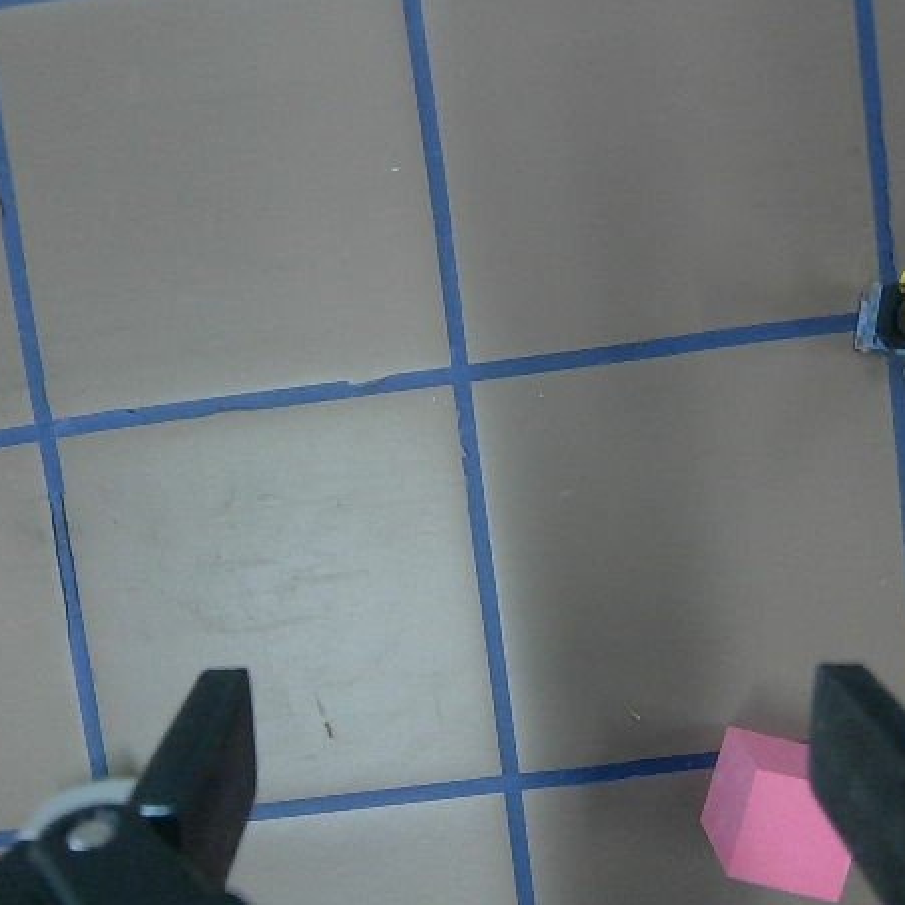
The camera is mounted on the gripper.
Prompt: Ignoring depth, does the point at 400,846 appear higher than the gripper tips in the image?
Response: No

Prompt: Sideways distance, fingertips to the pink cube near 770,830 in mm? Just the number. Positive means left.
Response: -137

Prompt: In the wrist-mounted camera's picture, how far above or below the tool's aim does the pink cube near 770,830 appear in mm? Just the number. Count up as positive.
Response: -211

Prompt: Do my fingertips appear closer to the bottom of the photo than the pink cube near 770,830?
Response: No

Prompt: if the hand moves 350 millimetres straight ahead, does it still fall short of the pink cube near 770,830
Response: No

